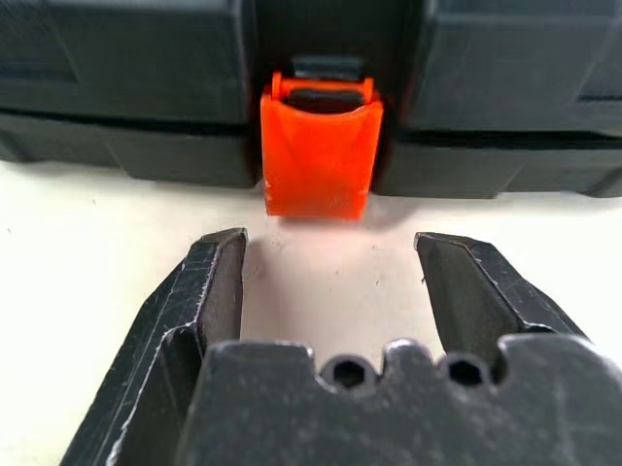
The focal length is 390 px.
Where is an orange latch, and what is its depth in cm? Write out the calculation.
Location: (320, 156)
Edges: (261, 143), (376, 151)
Apparent span = √((376 − 261)² + (151 − 143)²) = 115 px
Actual span ≈ 2.6 cm
Distance = focal length × actual span / apparent span = 390 × 2.6 / 115 = 8.8 cm
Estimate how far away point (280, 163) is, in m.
0.089
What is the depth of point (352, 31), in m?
0.073
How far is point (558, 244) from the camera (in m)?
0.119
